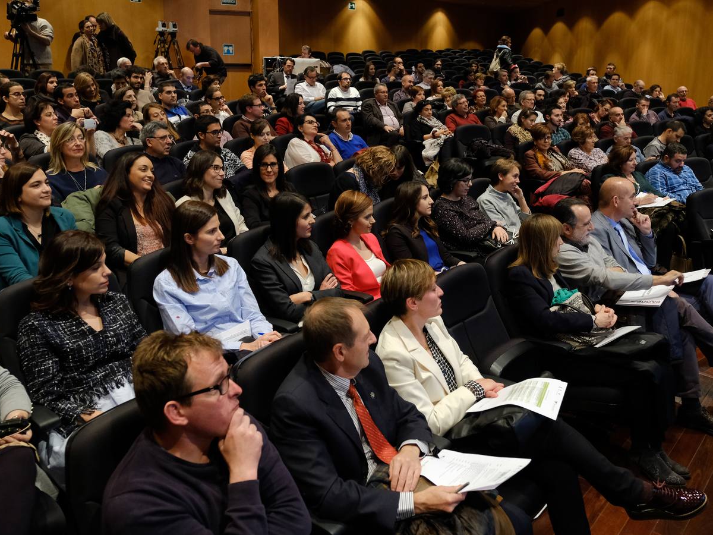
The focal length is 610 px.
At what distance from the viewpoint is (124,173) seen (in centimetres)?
302

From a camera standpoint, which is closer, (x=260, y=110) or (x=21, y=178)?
(x=21, y=178)

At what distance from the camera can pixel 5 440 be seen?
158cm

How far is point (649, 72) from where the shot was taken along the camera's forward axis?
510 inches

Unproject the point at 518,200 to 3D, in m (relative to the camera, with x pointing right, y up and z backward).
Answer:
(1.20, 0.50, -4.49)

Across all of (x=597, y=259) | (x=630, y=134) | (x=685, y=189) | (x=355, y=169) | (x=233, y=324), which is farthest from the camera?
(x=630, y=134)

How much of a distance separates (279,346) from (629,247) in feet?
7.68

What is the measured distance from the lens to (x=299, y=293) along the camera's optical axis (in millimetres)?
2765

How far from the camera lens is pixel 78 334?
1.96 metres

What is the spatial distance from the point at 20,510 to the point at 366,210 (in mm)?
1985

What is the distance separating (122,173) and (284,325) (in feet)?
3.86

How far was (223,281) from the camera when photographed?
249 centimetres

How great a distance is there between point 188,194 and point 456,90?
5.72m

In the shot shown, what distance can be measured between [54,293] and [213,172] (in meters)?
1.56

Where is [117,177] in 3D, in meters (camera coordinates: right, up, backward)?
(-1.17, 0.44, -3.02)

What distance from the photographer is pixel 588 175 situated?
526 cm

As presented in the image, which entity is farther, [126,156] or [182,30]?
[182,30]

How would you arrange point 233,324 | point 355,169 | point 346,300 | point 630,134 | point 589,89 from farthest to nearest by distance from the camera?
point 589,89
point 630,134
point 355,169
point 233,324
point 346,300

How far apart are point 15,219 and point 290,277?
117 cm

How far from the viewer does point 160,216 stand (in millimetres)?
3091

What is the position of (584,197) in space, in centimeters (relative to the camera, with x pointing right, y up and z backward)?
(167, 51, -444)

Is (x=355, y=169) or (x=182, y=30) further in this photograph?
(x=182, y=30)

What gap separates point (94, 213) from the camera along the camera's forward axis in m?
3.07
